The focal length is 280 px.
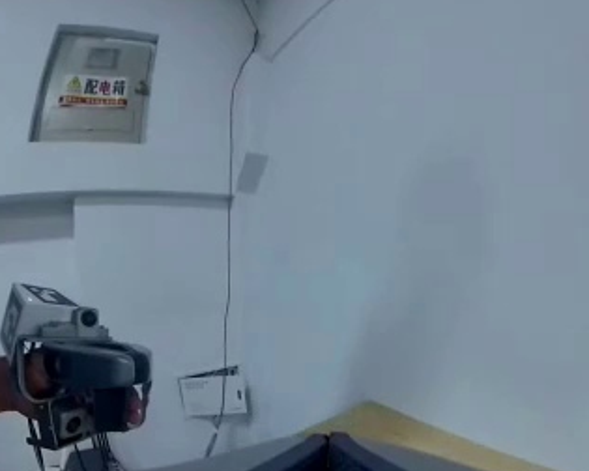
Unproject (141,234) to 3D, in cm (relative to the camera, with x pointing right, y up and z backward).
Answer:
(-63.6, 2.1, -114.2)

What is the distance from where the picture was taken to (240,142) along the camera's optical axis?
1310 millimetres

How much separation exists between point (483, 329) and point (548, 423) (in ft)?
0.780

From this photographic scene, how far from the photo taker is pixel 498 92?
0.489m

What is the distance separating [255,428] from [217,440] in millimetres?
207

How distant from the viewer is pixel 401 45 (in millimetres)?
699

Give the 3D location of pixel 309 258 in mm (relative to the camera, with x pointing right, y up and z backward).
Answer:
(51, -79, -976)

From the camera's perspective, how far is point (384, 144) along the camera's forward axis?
739mm

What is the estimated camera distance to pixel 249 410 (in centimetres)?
129.0

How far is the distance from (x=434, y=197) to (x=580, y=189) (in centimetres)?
30.5

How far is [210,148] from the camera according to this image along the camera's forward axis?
4.159ft

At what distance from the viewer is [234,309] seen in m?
1.297

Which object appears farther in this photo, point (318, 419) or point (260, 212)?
point (260, 212)

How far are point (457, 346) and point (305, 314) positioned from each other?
0.557 m

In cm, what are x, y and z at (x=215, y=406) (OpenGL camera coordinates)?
(-38.3, -76.1, -113.4)

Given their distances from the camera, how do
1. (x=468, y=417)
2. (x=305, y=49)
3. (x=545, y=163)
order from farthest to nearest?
1. (x=305, y=49)
2. (x=468, y=417)
3. (x=545, y=163)

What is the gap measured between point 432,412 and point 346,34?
117.0 centimetres

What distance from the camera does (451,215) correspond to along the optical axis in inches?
22.47

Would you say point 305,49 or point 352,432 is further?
point 305,49

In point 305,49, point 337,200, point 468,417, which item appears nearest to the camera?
point 468,417

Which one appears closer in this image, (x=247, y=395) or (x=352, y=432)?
(x=352, y=432)

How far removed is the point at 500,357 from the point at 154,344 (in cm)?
124.3

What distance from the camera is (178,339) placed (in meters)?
1.161
